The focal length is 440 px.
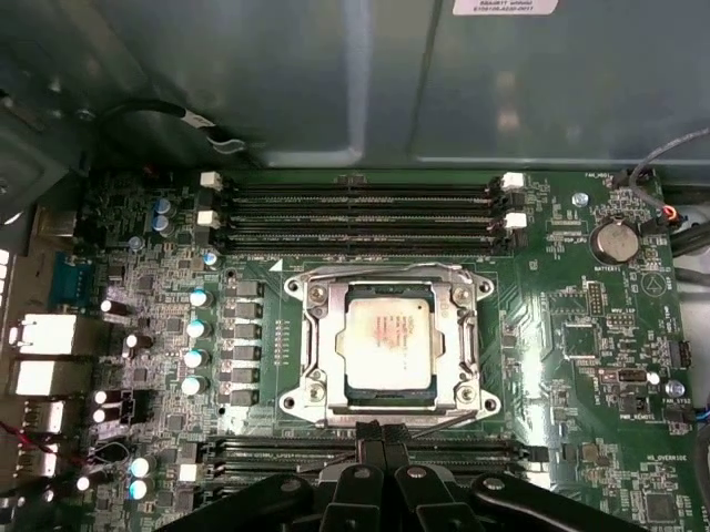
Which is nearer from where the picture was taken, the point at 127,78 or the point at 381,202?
the point at 127,78

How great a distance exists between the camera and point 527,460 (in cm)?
18.8

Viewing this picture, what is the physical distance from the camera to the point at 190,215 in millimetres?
226

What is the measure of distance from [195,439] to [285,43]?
0.568 ft

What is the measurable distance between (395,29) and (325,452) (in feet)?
0.563

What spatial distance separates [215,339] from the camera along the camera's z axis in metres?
0.213

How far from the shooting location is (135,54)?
0.154m

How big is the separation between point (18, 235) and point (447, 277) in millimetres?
194

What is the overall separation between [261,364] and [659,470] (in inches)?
7.48

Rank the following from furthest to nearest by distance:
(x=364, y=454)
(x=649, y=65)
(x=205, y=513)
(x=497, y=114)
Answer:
(x=497, y=114) > (x=649, y=65) > (x=364, y=454) > (x=205, y=513)

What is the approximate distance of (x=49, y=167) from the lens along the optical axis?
17.3cm

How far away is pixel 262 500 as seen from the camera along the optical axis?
0.097 meters

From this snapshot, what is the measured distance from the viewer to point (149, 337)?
0.695 feet

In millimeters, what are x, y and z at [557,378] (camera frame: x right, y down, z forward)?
(96, 51, 207)

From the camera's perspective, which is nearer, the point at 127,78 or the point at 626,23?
the point at 626,23

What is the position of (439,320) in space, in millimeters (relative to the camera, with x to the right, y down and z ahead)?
(40, 23, 206)

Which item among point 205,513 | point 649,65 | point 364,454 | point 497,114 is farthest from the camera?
point 497,114

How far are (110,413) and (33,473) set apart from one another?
0.121 ft

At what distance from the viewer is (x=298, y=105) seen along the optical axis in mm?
186

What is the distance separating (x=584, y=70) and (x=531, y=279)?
3.86 inches

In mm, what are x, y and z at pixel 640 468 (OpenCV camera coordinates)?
(130, 90, 198)

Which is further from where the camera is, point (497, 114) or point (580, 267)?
point (580, 267)

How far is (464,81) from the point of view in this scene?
16.3 centimetres
